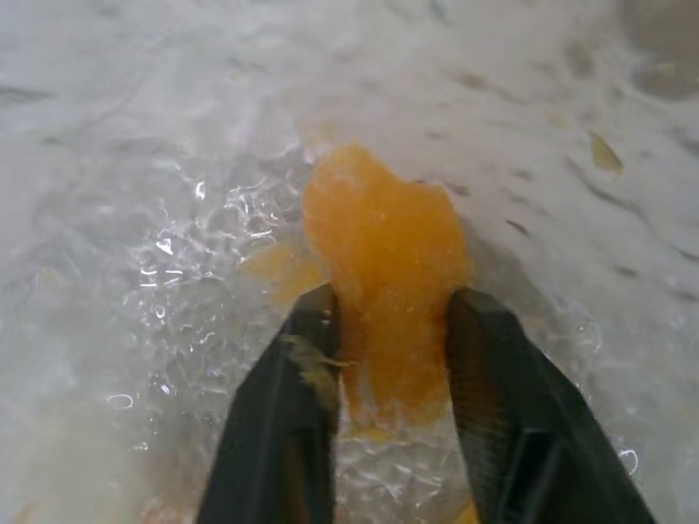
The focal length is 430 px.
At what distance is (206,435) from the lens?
4.62 inches

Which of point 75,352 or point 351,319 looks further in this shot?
point 75,352

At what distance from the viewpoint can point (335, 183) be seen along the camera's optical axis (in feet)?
0.291

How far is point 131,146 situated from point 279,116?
0.042 metres

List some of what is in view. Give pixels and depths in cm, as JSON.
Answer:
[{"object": "orange segment", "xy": [383, 263], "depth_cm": 8.7}]

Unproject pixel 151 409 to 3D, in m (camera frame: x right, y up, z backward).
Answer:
(-0.056, -0.042, -0.122)

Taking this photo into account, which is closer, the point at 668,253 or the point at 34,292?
the point at 668,253

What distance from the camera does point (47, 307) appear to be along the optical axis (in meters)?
0.126

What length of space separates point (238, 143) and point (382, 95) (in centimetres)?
3.9

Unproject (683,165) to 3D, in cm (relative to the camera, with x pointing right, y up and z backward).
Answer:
(7.2, 2.1, -9.1)

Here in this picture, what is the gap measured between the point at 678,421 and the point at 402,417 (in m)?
0.061

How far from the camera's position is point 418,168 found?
0.345ft

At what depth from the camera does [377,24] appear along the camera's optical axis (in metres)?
0.104

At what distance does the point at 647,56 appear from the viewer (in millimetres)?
92

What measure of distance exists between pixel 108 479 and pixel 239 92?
117mm

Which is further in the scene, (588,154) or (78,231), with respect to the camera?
(78,231)

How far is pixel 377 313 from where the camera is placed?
8.8cm

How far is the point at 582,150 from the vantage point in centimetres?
9.6
